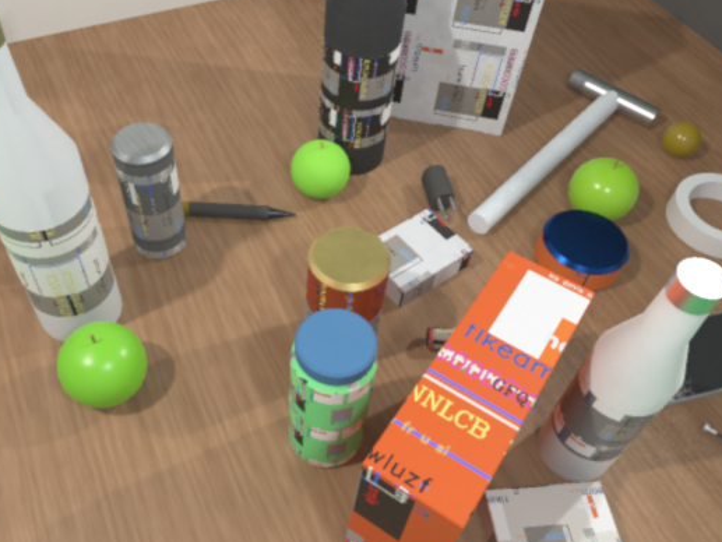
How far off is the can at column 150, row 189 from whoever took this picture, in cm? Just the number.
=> 62.0
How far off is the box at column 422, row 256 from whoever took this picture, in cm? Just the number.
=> 69.5
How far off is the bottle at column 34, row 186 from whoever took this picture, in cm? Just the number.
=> 48.6
